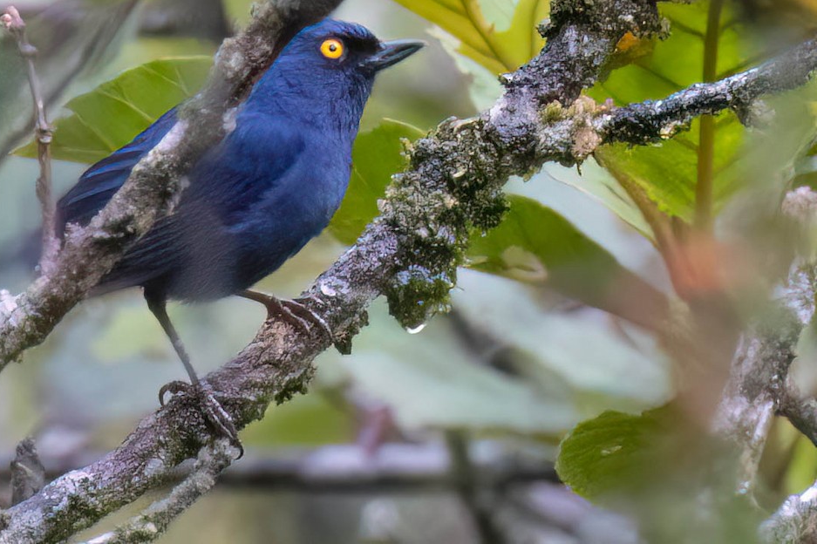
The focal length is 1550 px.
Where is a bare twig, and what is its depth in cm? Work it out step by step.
Location: (39, 124)
Edge pixels: (17, 9), (52, 257)
Span in pixels = sqrt((52 - 17)^2 + (257 - 9)^2) = 250 px
Actual span ≈ 6.7 cm
Distance = focal length * actual span / span in pixels = 1550 * 6.7 / 250 = 41.5 cm
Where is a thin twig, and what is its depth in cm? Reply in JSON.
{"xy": [79, 63], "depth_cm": 42.5}
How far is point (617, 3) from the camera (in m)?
0.513
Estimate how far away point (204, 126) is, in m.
0.431
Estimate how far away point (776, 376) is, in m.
0.516
